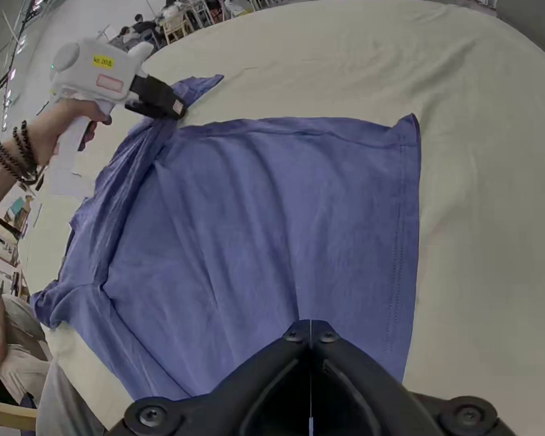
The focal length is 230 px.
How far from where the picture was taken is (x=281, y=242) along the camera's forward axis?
0.641 ft

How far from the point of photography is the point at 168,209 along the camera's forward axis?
273 mm

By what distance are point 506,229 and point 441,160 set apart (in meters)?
0.094

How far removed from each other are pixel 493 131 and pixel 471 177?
0.099 m

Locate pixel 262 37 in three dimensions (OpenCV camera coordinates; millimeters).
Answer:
(-49, -512, 525)

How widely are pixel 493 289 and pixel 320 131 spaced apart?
0.761 feet

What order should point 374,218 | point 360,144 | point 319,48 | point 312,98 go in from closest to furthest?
point 374,218 < point 360,144 < point 312,98 < point 319,48

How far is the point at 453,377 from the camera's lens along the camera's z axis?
9.6cm

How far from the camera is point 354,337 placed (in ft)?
0.457

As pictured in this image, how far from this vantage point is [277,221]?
0.206 metres

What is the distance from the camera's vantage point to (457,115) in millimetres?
197

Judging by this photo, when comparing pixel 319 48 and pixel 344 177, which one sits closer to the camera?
pixel 344 177

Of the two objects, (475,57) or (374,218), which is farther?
(475,57)

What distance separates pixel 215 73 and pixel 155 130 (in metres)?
0.214

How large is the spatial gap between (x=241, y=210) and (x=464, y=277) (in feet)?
0.682

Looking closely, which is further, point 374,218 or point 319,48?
point 319,48

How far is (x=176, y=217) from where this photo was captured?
0.261 metres

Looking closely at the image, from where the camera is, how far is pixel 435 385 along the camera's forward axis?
99 millimetres

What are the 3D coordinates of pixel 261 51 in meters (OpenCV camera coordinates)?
(-0.042, -0.393, 0.454)

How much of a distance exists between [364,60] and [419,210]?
301 mm

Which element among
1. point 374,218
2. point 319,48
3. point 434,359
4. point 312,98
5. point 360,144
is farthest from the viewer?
point 319,48

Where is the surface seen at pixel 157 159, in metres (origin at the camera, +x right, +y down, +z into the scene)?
(-0.190, -0.095, 0.343)

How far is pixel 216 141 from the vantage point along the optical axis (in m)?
0.301
